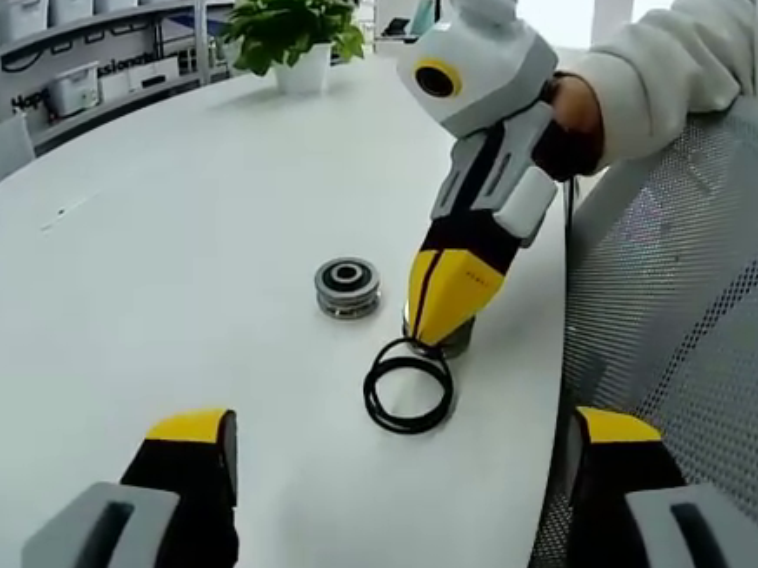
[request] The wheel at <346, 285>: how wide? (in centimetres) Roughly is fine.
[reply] around 4 centimetres
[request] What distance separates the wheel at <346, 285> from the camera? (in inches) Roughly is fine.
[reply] around 9 inches
